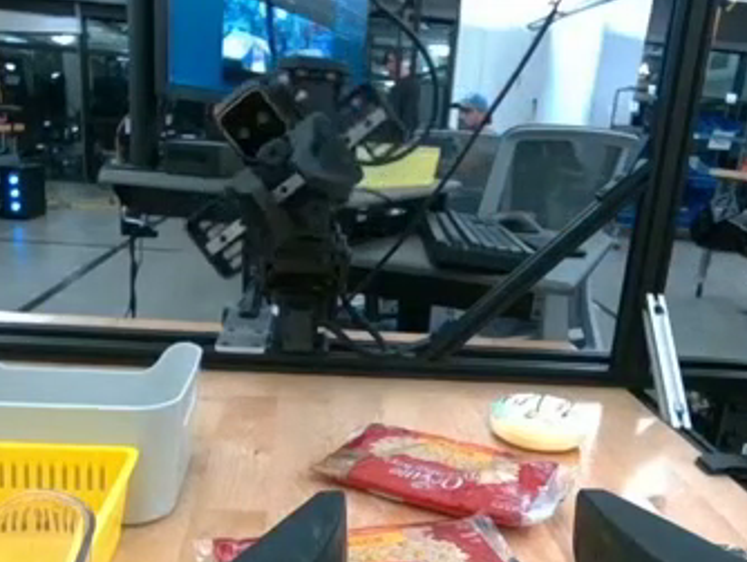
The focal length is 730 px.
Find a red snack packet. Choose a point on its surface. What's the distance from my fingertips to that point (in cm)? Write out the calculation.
Where the fingertips would meet: at (458, 516), depth ≈ 11.0 cm
Red snack packet: at (452, 478), depth ≈ 51.0 cm
Ahead = object depth − fingertip depth = 51.0 − 11.0 = 40.0 cm
Right of the fingertips ≈ 3.3 cm
Down from the fingertips ≈ 4.3 cm
Total distance = √(ahead² + right² + down²) = √(40.0² + 3.3² + 4.3²) = 40.4 cm
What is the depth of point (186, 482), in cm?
51.1
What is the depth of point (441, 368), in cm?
76.3
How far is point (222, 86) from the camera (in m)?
1.120
